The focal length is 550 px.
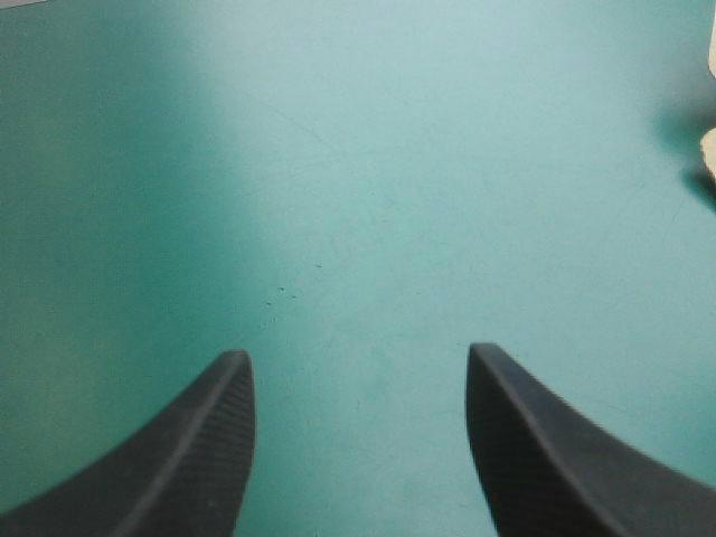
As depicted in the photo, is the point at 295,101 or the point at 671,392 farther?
the point at 295,101

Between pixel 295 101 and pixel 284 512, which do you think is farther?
pixel 295 101

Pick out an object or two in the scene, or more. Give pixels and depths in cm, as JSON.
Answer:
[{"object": "box", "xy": [710, 157], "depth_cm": 36.6}]

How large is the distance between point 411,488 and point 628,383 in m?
0.125

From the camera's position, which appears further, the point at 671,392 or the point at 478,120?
the point at 478,120

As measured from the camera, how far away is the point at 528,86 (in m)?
0.441

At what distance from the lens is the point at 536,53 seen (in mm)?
466

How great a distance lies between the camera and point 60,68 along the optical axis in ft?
1.655

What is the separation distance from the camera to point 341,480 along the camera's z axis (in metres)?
0.274

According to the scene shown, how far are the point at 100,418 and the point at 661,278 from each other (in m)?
0.328

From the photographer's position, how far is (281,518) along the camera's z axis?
266 millimetres

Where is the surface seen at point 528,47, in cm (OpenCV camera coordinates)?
(14.8, -16.4, 47.1)

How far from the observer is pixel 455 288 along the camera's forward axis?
336 millimetres

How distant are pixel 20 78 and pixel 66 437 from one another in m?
0.350

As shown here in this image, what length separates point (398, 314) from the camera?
0.328 metres

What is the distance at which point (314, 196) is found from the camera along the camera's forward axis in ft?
1.282

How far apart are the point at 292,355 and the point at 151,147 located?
0.720ft

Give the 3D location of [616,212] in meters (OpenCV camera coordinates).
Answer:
(0.170, -0.019, 0.360)
